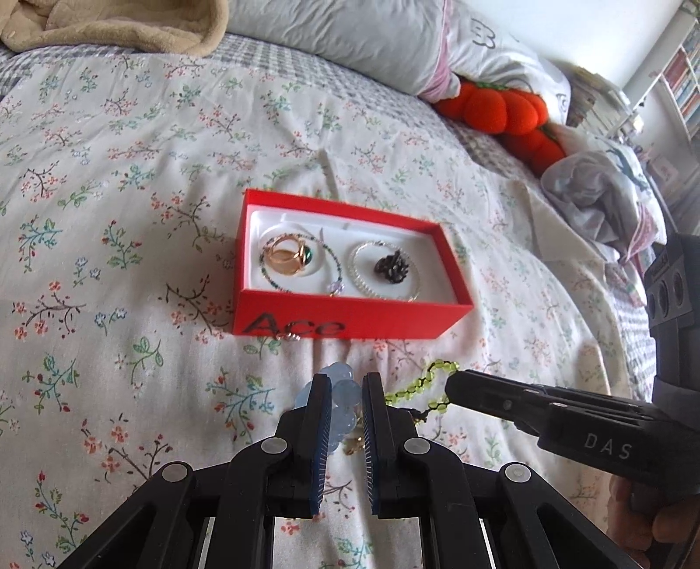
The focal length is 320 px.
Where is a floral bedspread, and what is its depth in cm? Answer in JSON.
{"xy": [109, 218], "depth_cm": 20.7}
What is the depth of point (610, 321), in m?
0.431
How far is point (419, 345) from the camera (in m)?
0.275
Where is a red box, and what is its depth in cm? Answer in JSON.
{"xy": [350, 317], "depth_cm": 22.1}
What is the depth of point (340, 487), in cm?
18.2
